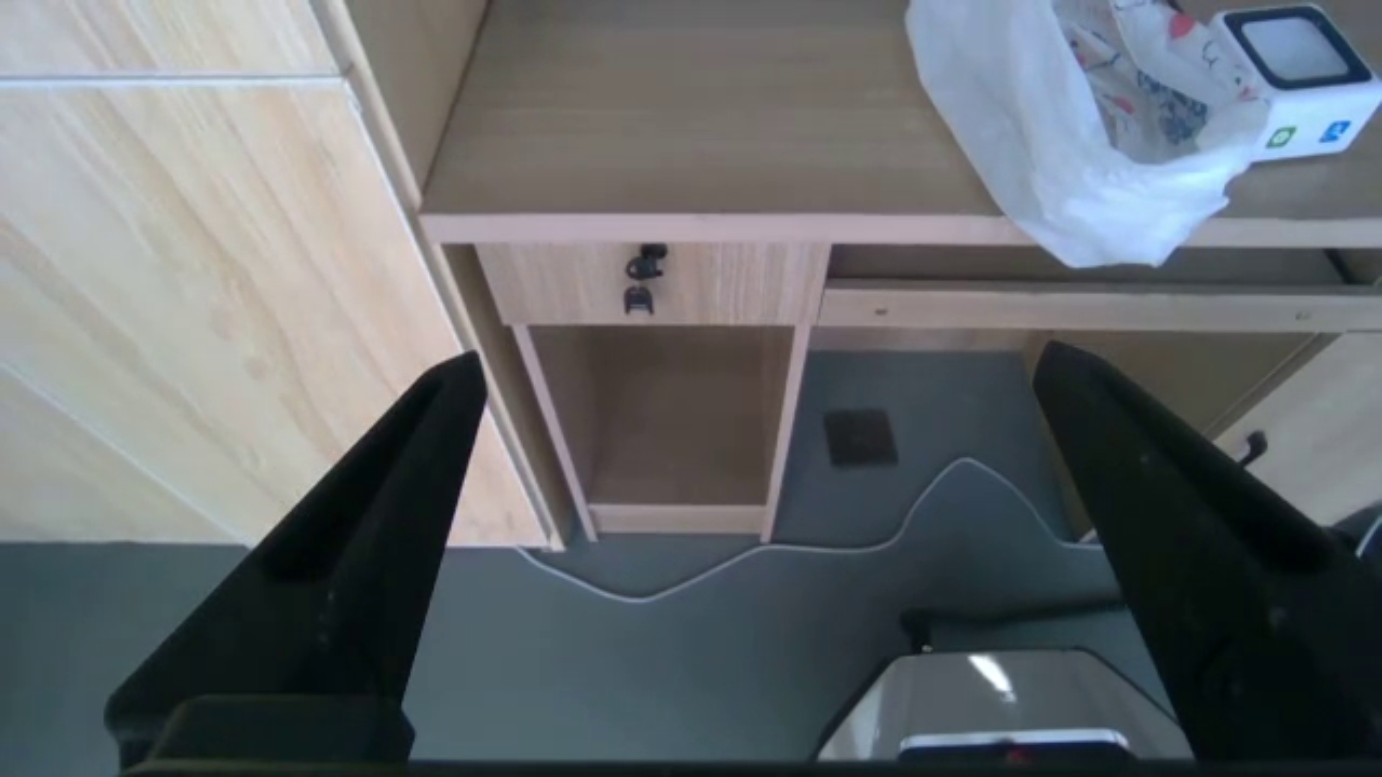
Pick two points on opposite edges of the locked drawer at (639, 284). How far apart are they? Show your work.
Physical size ≈ 29.5 cm
Endpoints: (491, 284), (821, 284)
Size in the image = 821 − 491 = 330 px
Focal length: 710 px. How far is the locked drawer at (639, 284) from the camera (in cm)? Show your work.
Depth = focal length × physical size / size in the image = 710 × 29.5 / 330 = 63.5 cm
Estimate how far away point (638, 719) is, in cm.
101.9
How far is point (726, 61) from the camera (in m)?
0.673
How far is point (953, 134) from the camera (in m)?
0.586
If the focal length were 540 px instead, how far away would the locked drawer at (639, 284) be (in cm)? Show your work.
Depth = focal length × physical size / size in the image = 540 × 29.5 / 330 = 48.3 cm
